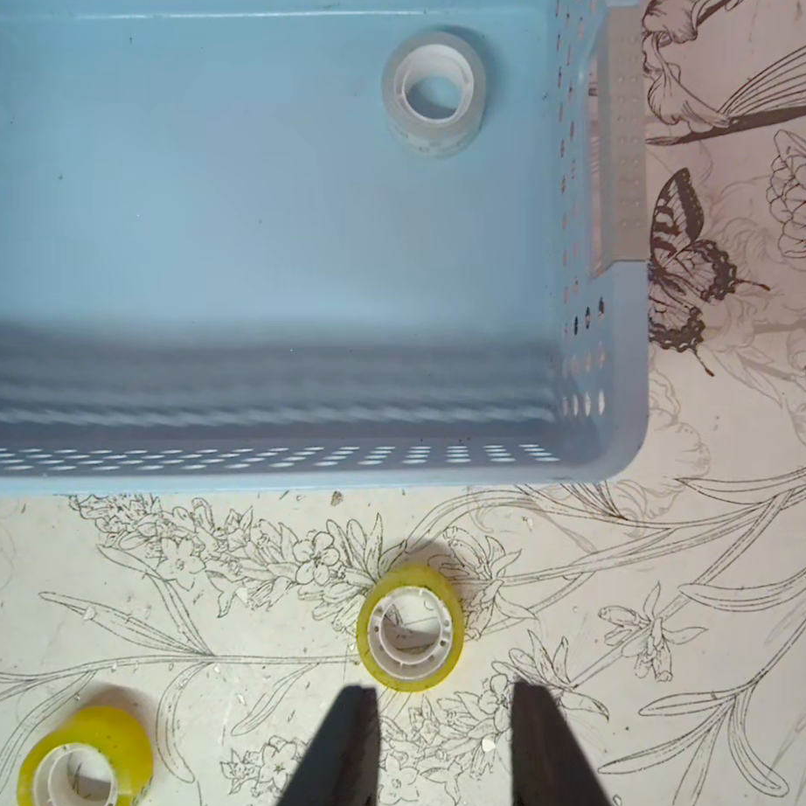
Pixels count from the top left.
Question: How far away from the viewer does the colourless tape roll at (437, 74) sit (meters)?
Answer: 0.273

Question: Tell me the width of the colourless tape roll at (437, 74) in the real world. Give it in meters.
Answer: 0.045

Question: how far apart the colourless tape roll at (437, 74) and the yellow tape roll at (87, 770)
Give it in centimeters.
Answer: 33.4

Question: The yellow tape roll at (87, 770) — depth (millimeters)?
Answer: 262

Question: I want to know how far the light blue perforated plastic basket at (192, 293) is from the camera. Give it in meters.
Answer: 0.272

